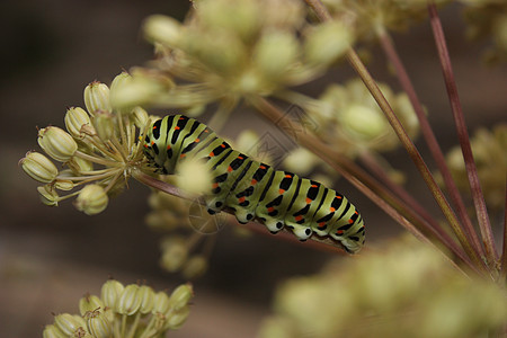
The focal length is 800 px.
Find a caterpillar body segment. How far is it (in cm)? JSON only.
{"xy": [255, 185], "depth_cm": 12.3}
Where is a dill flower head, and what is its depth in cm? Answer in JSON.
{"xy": [89, 152], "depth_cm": 12.6}
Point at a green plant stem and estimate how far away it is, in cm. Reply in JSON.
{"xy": [428, 138], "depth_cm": 13.4}
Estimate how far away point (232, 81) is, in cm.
10.3
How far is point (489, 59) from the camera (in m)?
0.152
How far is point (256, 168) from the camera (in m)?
0.124
